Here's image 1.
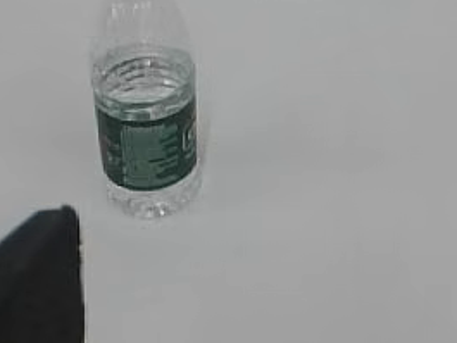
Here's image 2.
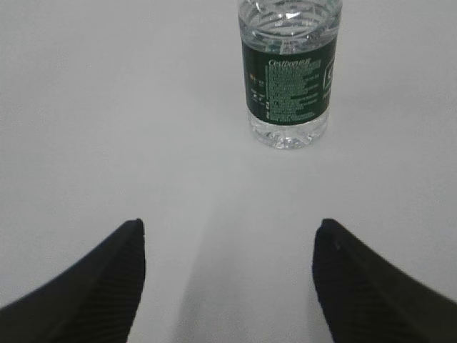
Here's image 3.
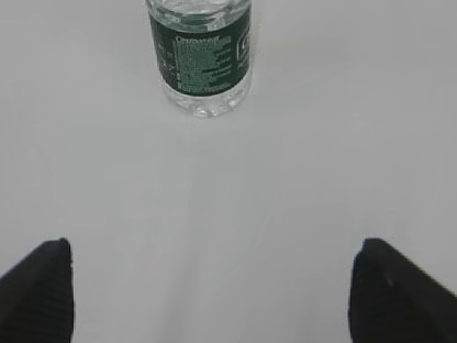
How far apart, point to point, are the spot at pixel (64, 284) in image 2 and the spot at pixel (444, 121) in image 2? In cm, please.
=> 26.4cm
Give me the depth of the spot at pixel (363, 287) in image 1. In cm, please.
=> 49.0cm
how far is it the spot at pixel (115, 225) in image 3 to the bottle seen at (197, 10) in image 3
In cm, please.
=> 12.8cm
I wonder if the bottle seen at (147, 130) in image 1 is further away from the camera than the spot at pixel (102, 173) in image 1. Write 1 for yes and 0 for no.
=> 0
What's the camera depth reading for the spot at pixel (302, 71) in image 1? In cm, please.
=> 64.1cm
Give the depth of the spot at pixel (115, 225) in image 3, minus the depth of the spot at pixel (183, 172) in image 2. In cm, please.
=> 5.9cm
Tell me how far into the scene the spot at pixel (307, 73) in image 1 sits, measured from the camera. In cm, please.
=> 64.0cm
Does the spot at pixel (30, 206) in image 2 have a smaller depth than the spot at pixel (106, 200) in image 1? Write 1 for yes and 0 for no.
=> 1
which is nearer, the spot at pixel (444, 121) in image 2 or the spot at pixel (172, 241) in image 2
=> The spot at pixel (172, 241) in image 2
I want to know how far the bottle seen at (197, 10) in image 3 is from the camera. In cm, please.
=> 27.1cm
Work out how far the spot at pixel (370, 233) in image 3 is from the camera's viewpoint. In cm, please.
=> 30.4cm
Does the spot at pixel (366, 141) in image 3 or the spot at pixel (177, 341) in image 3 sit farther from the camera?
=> The spot at pixel (366, 141) in image 3
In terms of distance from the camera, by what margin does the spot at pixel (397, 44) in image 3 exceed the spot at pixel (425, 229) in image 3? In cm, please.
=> 7.2cm
